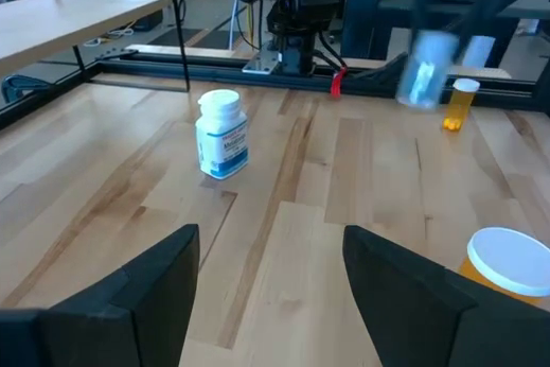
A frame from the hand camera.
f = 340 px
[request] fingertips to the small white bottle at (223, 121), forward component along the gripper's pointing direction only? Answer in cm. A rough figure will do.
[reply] 24 cm
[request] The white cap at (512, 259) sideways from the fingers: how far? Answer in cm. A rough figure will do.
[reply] 14 cm right
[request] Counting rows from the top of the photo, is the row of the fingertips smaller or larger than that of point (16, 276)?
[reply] smaller
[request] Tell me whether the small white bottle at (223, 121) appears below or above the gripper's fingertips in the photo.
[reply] above
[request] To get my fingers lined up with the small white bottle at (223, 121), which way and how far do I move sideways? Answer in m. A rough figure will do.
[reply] 0.03 m left
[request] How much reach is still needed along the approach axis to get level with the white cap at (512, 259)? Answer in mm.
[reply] 70 mm
